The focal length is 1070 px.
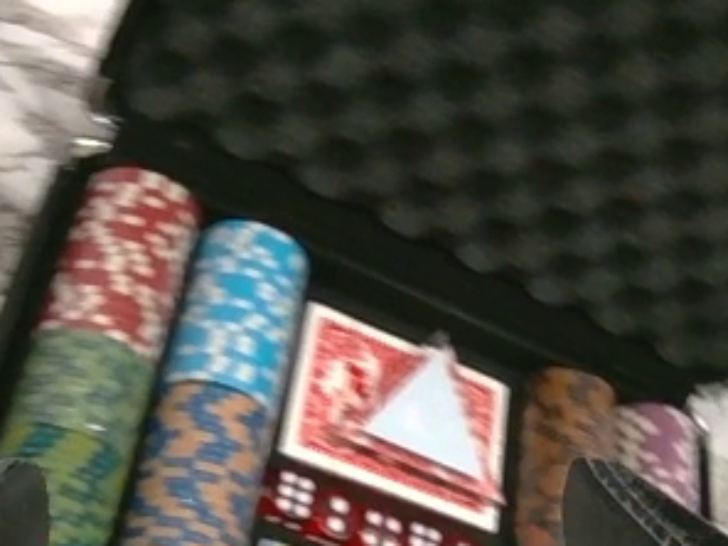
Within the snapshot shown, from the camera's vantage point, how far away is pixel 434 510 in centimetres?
38.6

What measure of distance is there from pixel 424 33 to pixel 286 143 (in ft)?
0.220

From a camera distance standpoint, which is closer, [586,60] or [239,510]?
[239,510]

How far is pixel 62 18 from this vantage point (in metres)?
0.445

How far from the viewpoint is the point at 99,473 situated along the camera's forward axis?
1.017ft

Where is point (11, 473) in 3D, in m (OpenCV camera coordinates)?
(-0.045, 0.026, 0.133)

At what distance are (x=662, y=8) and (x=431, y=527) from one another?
19.5 centimetres

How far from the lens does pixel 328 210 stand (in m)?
0.409

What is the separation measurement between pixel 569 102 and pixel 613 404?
0.132 m

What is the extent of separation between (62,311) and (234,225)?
0.074 meters

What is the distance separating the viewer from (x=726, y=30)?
1.176ft

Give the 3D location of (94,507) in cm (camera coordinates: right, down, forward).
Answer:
(-7.8, 6.8, 30.4)

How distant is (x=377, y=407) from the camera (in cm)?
39.3

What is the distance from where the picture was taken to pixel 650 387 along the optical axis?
45.3 centimetres

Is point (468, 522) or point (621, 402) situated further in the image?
point (621, 402)

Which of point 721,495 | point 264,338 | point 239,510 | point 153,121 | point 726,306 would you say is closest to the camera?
point 239,510

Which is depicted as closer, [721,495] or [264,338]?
[264,338]

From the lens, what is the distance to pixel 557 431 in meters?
0.413

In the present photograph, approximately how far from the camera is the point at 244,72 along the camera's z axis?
37.7 centimetres

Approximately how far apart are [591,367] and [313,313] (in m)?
0.122

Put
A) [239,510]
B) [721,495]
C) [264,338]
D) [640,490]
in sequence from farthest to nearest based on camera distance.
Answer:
[721,495]
[264,338]
[239,510]
[640,490]

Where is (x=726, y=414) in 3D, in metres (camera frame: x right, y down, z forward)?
(0.184, 0.072, 0.535)
